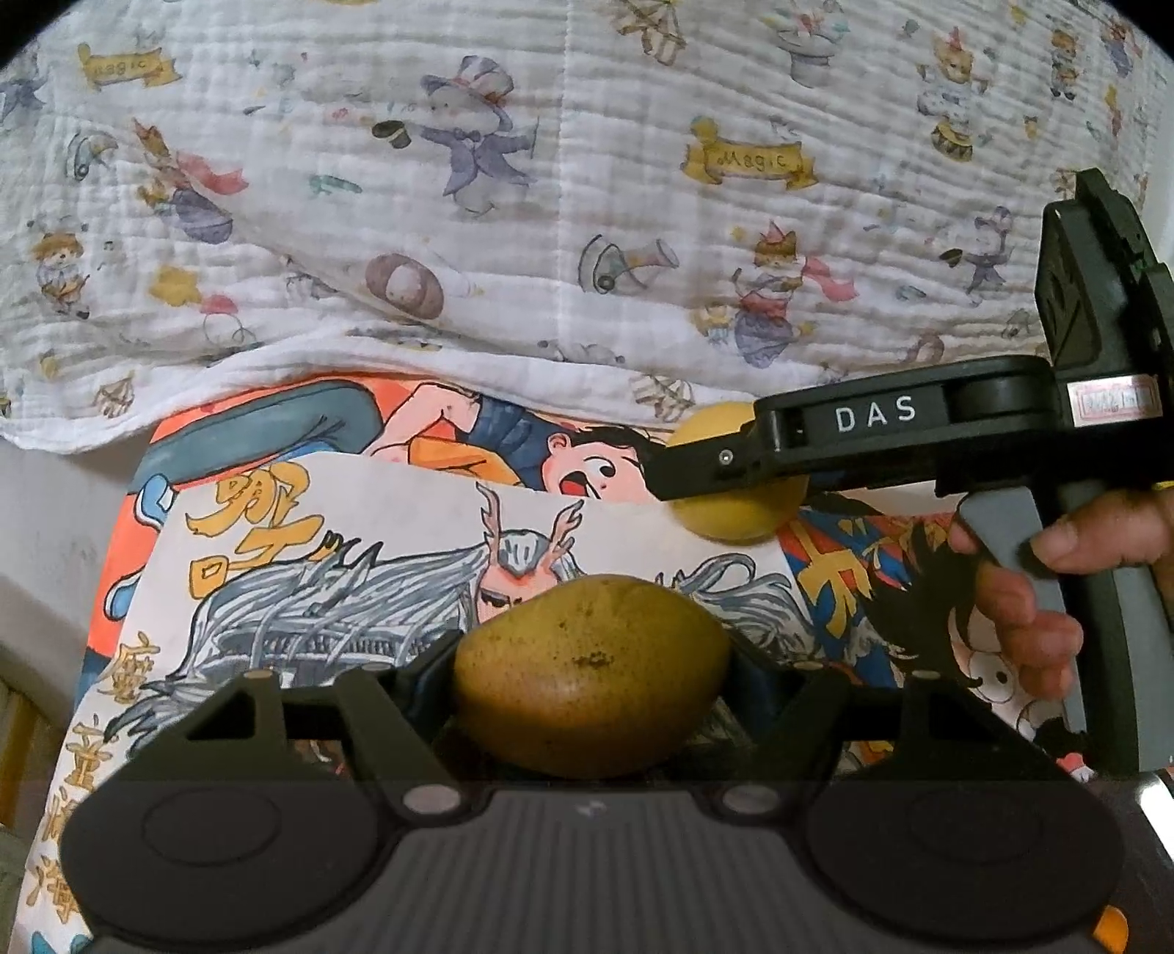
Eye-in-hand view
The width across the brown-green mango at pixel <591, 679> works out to 65 mm.
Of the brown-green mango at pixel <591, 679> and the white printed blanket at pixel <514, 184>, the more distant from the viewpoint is the white printed blanket.
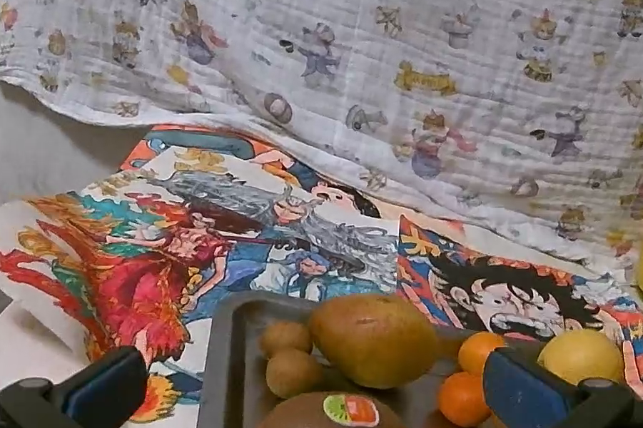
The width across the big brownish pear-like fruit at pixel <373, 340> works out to 67 mm.
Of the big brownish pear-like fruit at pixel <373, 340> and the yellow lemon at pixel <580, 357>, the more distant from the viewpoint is the yellow lemon.
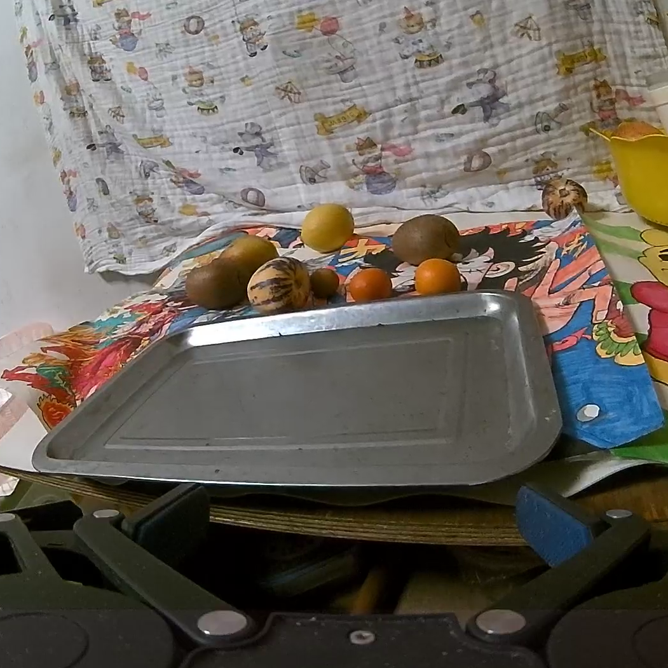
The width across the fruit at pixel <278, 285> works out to 57 mm.
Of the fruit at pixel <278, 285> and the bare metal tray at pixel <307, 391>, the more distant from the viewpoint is the fruit.
